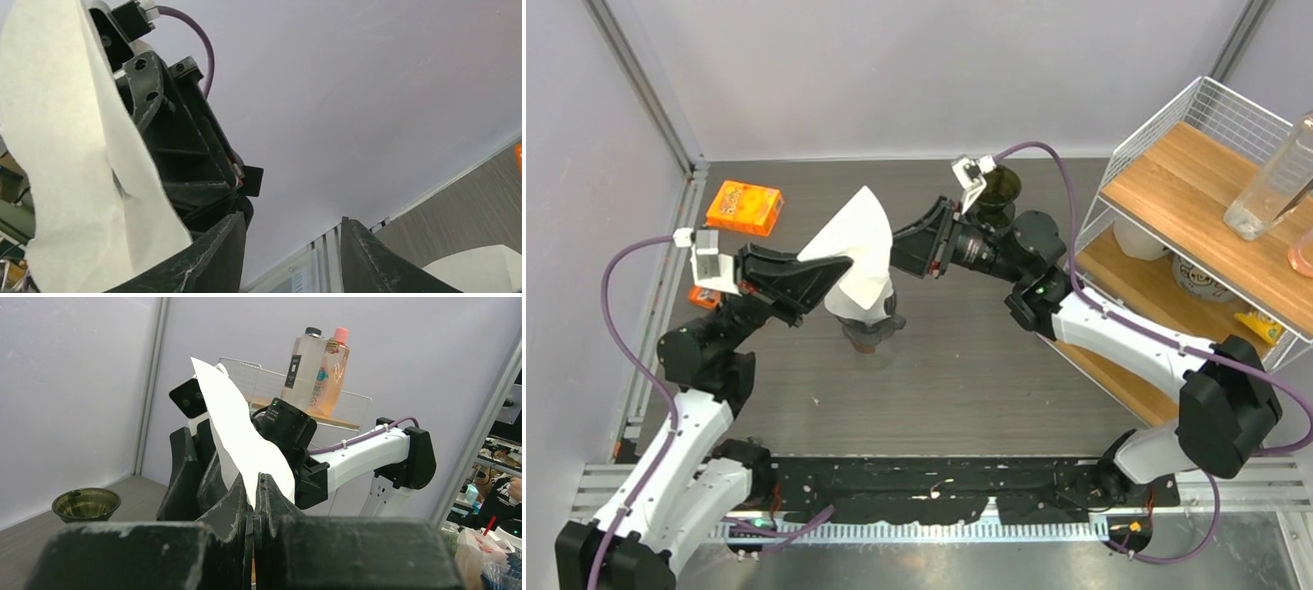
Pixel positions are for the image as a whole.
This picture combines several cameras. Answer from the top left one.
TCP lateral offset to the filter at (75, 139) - Left 7.6 centimeters.
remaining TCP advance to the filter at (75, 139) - 1.9 centimeters.
